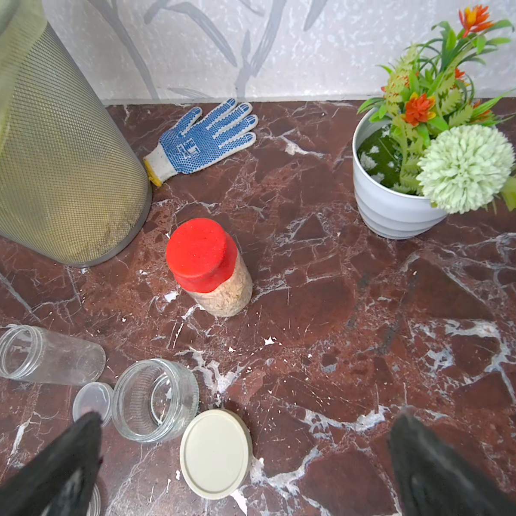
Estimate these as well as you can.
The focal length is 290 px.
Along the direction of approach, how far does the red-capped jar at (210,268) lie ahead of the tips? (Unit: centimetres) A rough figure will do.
18 centimetres or so.
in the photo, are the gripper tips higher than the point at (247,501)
Yes.
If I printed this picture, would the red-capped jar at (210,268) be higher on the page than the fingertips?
Yes.
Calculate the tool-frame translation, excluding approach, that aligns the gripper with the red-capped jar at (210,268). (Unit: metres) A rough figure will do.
You'd move 0.03 metres to the left and 0.04 metres down.
